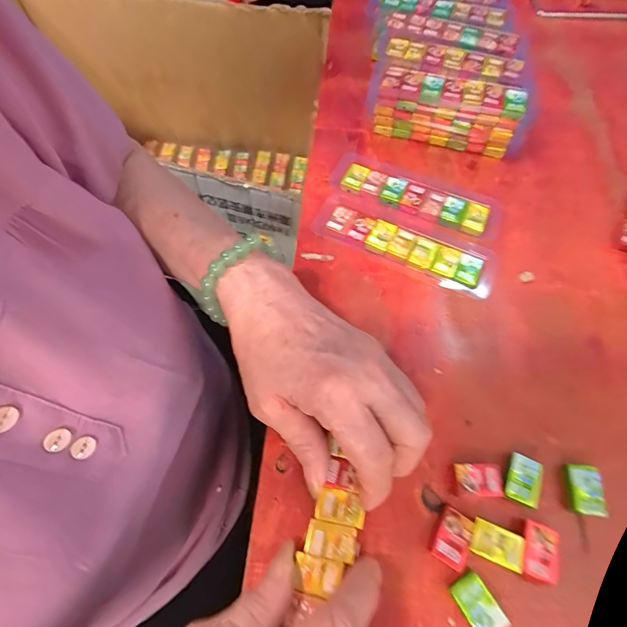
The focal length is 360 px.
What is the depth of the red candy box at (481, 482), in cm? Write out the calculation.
Endpoints: (455, 479), (502, 479)
Real size ≈ 2.7 cm
Size in the image = 502 - 455 = 47 px
Depth = focal length · real size / size in the image = 360 · 2.7 / 47 = 20.7 cm
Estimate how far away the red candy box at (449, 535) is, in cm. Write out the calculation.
Endpoints: (462, 514), (444, 564)
Real size ≈ 2.9 cm
Size in the image = √((462 - 444)² + (564 - 514)²) = 53 px
Depth = focal length · real size / size in the image = 360 · 2.9 / 53 = 19.7 cm
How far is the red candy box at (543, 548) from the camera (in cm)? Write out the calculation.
Endpoints: (542, 524), (540, 582)
Real size ≈ 3.1 cm
Size in the image = √((542 - 540)² + (582 - 524)²) = 58 px
Depth = focal length · real size / size in the image = 360 · 3.1 / 58 = 19.2 cm
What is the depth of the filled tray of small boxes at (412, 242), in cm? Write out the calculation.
Endpoints: (317, 216), (490, 278)
Real size ≈ 14.2 cm
Size in the image = √((490 - 317)² + (278 - 216)²) = 184 px
Depth = focal length · real size / size in the image = 360 · 14.2 / 184 = 27.8 cm
